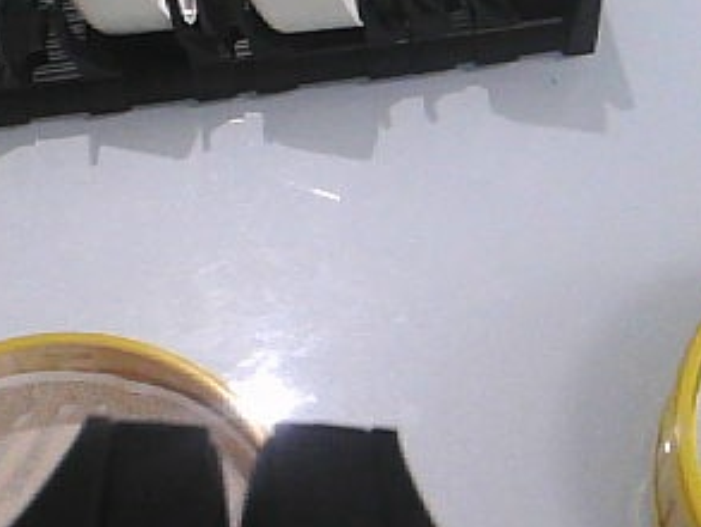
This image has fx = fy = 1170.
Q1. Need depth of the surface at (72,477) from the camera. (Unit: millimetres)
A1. The camera sees the surface at (72,477) at a depth of 100 mm.

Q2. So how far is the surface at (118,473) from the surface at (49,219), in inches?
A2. Taking depth into account, the surface at (118,473) and the surface at (49,219) are 20.8 in apart.

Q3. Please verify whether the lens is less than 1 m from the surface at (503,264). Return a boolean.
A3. true

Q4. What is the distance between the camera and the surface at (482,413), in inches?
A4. From the viewpoint of this photo, the surface at (482,413) is 21.0 in away.

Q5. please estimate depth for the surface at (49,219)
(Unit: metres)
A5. The surface at (49,219) is at a depth of 0.610 m.

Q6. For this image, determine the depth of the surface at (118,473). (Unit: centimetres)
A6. Along the camera's viewing axis, the surface at (118,473) is 10.2 cm out.

